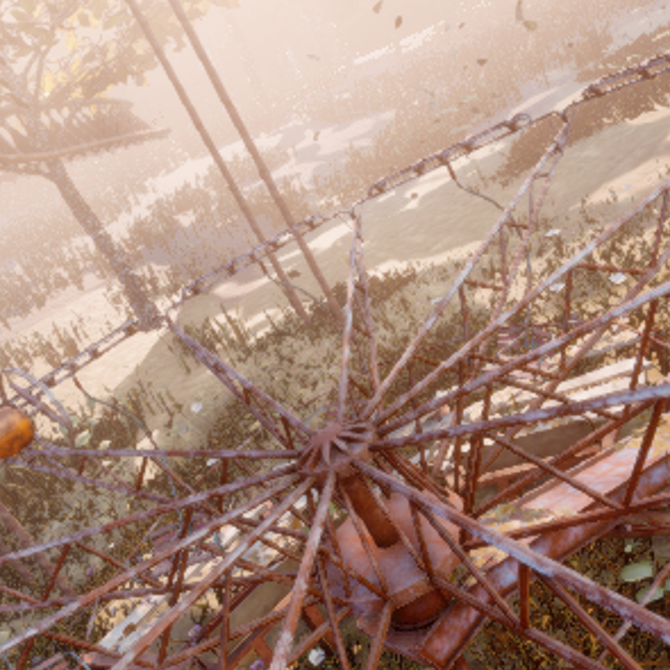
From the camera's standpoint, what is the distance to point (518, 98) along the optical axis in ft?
113

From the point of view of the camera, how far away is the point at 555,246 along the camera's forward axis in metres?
15.9

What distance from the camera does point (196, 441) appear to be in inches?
646

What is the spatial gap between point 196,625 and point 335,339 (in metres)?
7.56

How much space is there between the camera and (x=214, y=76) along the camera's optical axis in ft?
45.4

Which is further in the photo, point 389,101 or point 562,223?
point 389,101

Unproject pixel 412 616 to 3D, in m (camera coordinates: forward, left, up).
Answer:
(4.60, -0.51, -1.87)

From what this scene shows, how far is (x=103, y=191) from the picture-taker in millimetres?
55026

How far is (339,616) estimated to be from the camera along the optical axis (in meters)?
4.23

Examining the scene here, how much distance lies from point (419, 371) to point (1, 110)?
18640mm

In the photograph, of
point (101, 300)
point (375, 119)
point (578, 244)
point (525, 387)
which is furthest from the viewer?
point (375, 119)

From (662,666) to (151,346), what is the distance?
21115 millimetres

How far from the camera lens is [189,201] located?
39.4 meters

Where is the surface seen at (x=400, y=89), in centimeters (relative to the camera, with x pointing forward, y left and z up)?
(4440, -381, 1388)

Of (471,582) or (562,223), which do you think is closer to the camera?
(471,582)

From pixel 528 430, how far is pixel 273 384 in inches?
320

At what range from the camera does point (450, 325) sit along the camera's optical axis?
531 inches

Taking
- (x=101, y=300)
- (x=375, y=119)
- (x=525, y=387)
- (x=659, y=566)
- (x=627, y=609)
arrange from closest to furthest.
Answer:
(x=627, y=609)
(x=525, y=387)
(x=659, y=566)
(x=101, y=300)
(x=375, y=119)

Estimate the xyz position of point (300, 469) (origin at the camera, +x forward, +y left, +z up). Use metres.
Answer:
(4.41, 0.21, -0.84)

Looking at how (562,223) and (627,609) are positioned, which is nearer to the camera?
(627,609)

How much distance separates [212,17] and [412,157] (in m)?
57.5

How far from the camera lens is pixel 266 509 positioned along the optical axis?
10304 millimetres

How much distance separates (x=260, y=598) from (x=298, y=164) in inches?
1372
